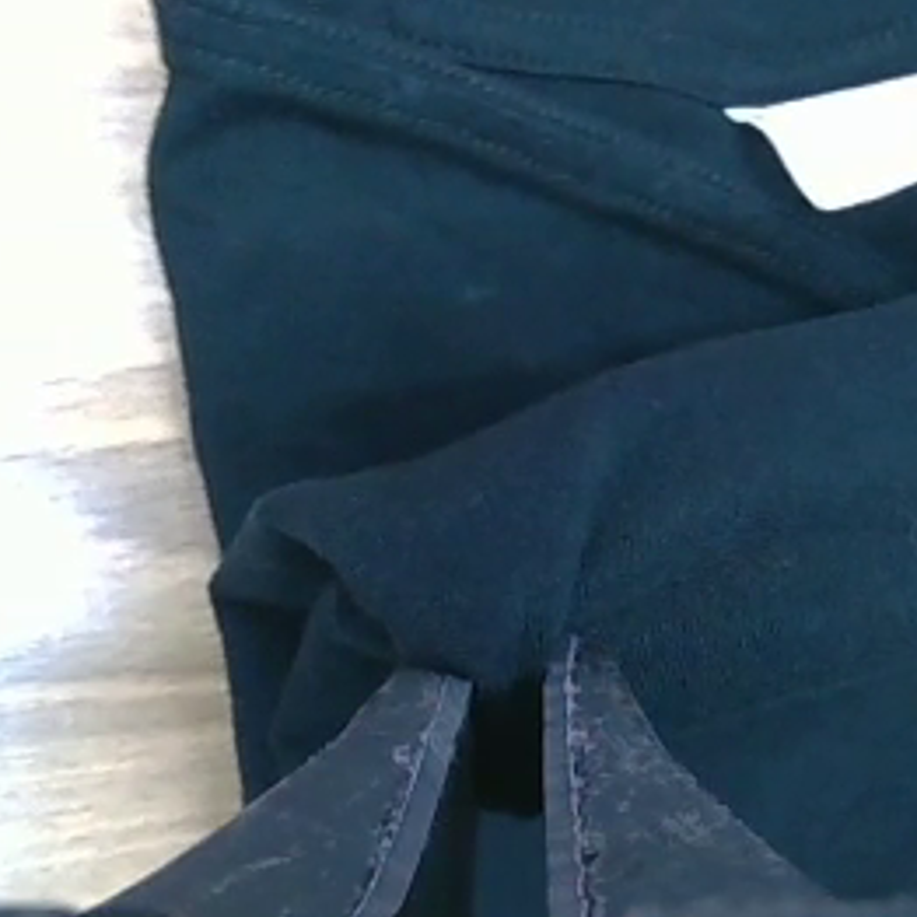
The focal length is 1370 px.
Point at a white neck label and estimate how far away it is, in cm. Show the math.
Pixel: (852, 141)
Edges: (844, 90), (865, 203)
Size in pixels = √((865 − 844)² + (203 − 90)²) = 115 px
Actual size ≈ 2.0 cm
Depth = focal length × actual size ÷ size in pixels = 1370 × 2.0 ÷ 115 = 23.8 cm
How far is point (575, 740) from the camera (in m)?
0.11
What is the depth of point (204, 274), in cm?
20.3
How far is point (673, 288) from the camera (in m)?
0.23
